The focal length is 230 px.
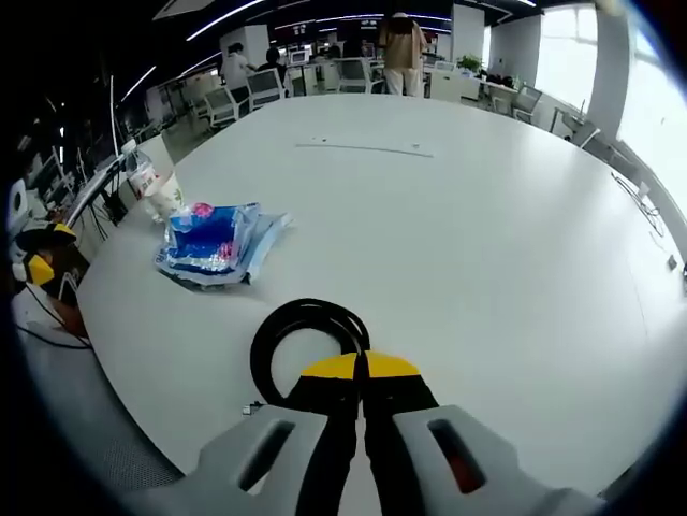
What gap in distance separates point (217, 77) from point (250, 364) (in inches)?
218.35

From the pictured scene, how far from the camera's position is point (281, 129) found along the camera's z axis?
21.73 inches

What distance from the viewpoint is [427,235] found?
0.258m

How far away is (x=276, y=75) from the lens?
2029 millimetres

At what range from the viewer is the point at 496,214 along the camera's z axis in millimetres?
278

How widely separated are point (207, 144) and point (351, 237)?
2.245ft

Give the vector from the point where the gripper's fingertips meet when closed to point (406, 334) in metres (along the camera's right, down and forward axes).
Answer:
(0.033, 0.017, 0.056)

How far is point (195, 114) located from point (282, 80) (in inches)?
108.54

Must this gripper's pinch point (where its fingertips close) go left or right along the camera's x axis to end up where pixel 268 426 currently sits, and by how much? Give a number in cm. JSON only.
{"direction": "left", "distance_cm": 3.8}

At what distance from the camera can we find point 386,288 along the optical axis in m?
0.216

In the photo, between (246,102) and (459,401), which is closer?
(459,401)

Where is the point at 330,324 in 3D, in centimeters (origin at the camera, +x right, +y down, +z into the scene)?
(-2.2, 6.4, 19.2)

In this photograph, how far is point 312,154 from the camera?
41.6 centimetres

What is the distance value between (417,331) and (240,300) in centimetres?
17.7

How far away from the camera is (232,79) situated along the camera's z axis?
2179 mm

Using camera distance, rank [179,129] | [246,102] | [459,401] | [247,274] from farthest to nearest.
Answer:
[179,129] > [246,102] > [247,274] > [459,401]

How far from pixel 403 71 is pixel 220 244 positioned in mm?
2675

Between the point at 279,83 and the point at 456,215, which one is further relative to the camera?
the point at 279,83

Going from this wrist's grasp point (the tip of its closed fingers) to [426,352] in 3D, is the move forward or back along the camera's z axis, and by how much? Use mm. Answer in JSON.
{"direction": "forward", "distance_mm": 44}

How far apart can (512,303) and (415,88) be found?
2.749m

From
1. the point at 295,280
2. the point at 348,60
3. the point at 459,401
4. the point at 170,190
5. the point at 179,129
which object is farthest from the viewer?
the point at 179,129

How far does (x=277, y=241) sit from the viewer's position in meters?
0.266

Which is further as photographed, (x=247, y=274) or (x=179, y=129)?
(x=179, y=129)

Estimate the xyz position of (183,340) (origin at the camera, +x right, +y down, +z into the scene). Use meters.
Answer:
(-0.186, 0.097, 0.180)

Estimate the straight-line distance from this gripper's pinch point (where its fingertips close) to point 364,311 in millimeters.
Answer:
74

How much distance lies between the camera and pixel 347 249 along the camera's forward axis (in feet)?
0.822

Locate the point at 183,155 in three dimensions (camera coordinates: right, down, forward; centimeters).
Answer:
(-282.5, -157.4, 270.0)
